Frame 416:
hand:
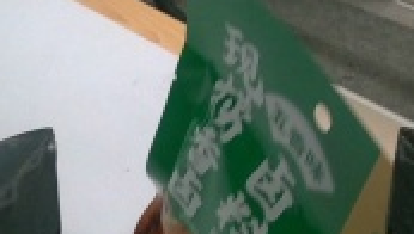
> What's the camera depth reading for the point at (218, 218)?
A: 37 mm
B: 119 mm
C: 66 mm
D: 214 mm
D
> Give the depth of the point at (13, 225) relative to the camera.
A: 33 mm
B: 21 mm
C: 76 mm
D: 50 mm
C
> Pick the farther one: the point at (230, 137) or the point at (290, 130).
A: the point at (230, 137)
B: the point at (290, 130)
A
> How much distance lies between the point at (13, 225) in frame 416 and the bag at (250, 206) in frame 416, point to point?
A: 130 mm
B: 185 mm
A
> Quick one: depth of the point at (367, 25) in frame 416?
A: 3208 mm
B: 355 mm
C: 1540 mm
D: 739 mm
C
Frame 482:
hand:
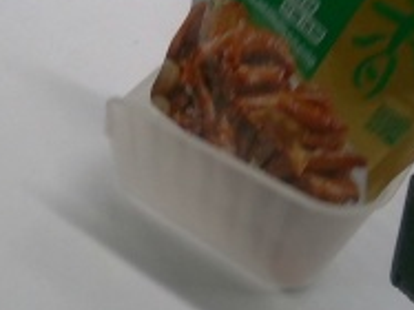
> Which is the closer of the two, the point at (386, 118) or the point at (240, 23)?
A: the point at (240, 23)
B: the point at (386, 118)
B
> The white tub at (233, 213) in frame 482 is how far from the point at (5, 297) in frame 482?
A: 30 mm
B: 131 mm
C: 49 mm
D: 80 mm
B
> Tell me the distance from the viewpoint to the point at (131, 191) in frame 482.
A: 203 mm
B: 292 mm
B
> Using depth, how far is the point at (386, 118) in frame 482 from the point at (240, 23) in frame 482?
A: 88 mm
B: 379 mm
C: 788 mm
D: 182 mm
A
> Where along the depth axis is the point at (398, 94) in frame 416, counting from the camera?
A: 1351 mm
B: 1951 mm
A
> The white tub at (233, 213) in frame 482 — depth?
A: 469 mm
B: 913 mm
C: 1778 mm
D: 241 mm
D
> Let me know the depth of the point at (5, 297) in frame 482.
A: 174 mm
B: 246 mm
B
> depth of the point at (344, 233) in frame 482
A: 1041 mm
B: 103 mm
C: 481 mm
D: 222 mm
D
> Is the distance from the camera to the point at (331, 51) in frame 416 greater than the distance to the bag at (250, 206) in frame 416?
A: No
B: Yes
B
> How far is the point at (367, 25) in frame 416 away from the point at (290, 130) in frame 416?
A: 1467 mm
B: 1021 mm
A
